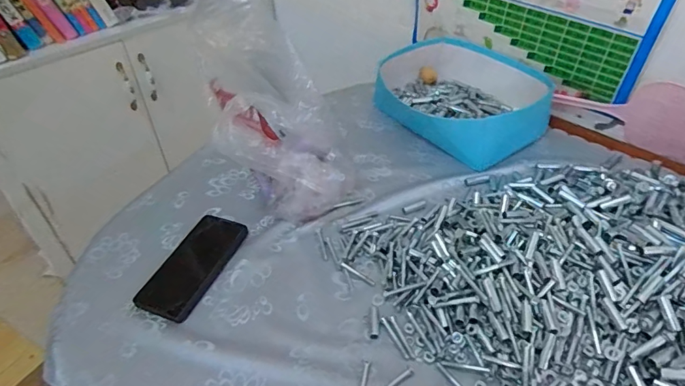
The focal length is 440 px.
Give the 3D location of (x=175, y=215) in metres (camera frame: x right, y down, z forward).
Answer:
(-0.255, 0.035, 0.674)

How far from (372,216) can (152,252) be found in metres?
0.32

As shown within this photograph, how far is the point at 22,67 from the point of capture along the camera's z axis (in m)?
1.01

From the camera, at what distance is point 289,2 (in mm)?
1250

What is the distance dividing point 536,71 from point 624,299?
19.26 inches

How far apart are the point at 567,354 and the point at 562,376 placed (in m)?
0.03

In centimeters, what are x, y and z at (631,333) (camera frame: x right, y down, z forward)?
(32.1, 15.5, 49.1)

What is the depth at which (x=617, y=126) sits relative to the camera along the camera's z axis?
2.635ft

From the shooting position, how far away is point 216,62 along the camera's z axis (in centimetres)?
63.6

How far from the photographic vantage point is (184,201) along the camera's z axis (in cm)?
70.1

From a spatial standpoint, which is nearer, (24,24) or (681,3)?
(681,3)

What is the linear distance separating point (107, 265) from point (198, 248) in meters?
0.12

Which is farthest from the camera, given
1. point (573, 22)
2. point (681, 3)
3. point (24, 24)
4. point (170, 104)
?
point (170, 104)

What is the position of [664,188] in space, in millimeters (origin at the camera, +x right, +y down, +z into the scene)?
(462, -6, 634)

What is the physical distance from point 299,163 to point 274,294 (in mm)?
179

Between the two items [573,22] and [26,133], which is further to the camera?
[26,133]

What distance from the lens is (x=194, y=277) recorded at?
23.01 inches

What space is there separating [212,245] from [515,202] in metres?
0.44

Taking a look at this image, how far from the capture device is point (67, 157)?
1140mm

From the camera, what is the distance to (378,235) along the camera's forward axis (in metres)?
0.63

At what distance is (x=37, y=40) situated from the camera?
105.6 cm

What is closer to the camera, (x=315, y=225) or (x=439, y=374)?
(x=439, y=374)

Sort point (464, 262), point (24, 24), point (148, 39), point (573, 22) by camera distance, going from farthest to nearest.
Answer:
point (148, 39), point (24, 24), point (573, 22), point (464, 262)
